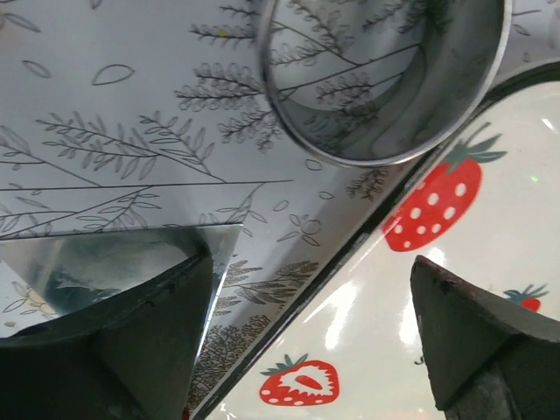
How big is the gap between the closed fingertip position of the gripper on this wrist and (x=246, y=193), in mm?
36

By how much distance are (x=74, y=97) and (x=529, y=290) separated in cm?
24.4

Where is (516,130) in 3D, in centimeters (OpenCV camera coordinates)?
(9.1, -3.1, 13.7)

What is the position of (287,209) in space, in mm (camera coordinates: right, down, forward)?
(3, 0, 148)

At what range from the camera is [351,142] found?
115 millimetres

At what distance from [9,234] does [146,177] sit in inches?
1.97

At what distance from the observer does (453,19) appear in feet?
0.35

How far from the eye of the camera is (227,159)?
131 mm

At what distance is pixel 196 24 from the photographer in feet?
0.34

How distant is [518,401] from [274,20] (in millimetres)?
109

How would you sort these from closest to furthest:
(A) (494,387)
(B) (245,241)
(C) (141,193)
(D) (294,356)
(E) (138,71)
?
(A) (494,387)
(E) (138,71)
(C) (141,193)
(B) (245,241)
(D) (294,356)

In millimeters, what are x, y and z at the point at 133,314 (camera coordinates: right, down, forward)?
(-33, 24, 87)

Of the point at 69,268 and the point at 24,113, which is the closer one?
the point at 24,113

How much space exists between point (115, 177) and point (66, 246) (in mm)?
35

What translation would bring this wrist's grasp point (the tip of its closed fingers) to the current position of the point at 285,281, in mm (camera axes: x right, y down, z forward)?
(-9, 12, 22)

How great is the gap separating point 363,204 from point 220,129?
65 millimetres

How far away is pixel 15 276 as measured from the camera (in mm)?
144

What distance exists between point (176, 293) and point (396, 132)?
0.264 feet

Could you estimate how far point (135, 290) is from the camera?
4.17 inches

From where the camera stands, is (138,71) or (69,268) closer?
(138,71)

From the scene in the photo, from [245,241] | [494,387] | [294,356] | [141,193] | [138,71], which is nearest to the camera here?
[494,387]

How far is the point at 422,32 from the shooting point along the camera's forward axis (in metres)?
0.12

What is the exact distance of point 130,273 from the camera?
15.2cm

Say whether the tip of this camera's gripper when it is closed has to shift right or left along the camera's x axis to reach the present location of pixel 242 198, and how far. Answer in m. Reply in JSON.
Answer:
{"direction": "left", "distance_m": 0.025}

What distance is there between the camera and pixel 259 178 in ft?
0.45

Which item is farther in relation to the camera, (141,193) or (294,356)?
(294,356)

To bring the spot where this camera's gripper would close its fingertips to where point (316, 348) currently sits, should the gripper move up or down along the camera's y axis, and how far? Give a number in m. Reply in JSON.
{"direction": "down", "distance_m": 0.055}
